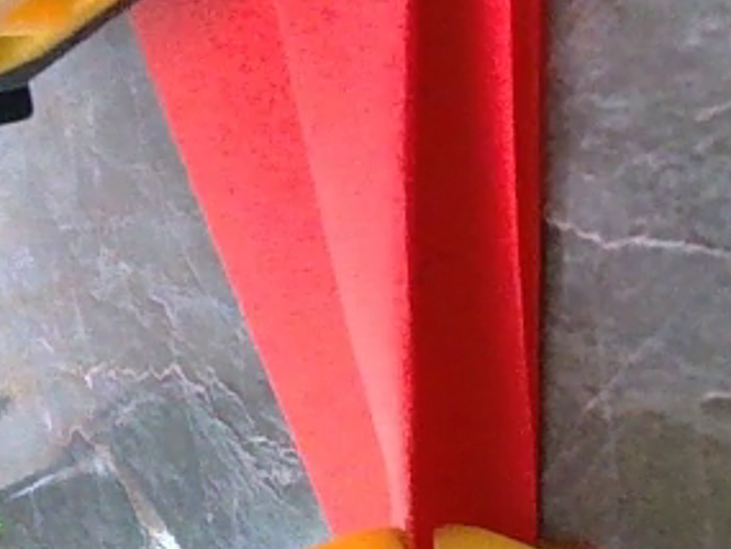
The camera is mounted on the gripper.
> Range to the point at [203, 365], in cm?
15.1cm
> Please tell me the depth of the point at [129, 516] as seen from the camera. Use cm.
19.6cm
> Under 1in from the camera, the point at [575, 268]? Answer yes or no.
no
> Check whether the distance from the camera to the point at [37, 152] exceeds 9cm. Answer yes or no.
yes
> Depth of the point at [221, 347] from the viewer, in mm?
144mm
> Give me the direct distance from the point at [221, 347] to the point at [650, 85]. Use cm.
8.7cm
